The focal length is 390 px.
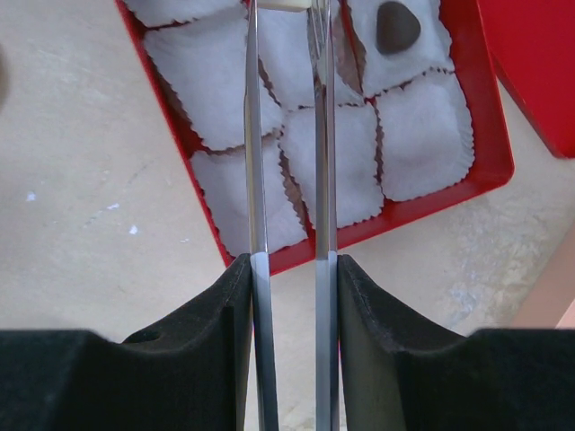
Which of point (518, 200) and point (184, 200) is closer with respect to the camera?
point (184, 200)

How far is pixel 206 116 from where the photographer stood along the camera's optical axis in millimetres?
265

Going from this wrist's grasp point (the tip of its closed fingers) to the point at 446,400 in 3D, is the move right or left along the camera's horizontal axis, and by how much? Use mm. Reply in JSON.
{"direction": "right", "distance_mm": 16}

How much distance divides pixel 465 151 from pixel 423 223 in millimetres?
65

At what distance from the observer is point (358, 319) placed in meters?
0.091

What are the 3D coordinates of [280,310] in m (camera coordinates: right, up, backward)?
(-0.005, -0.077, -0.316)

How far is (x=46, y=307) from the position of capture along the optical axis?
29.2 cm

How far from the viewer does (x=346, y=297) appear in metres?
0.113

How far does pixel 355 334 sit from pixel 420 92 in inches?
9.03

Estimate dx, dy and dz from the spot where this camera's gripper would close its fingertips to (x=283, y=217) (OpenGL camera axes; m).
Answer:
(-0.006, 0.016, -0.135)

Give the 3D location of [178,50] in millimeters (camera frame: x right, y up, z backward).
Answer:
(-72, 108, -260)

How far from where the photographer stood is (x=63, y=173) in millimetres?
276

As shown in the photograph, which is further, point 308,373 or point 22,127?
point 308,373

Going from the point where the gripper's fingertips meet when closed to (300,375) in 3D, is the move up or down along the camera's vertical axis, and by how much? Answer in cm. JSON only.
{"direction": "down", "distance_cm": 12.0}

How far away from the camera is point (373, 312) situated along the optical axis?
8.9cm

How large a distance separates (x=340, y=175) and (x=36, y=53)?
218 millimetres

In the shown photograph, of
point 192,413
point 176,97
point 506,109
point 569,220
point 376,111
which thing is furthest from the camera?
point 569,220

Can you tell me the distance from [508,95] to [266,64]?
195mm

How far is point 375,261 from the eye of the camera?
0.319m

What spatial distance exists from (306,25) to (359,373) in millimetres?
237

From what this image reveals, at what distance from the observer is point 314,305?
12.56 inches

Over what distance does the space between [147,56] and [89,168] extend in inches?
3.54

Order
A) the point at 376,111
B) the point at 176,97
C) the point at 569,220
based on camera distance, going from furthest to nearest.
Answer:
the point at 569,220
the point at 376,111
the point at 176,97

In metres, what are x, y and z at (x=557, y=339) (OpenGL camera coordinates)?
(0.024, -0.011, -0.033)

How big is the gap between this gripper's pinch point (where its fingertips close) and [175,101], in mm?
152

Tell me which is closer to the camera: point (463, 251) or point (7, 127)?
point (7, 127)

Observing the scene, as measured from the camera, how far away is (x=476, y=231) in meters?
0.324
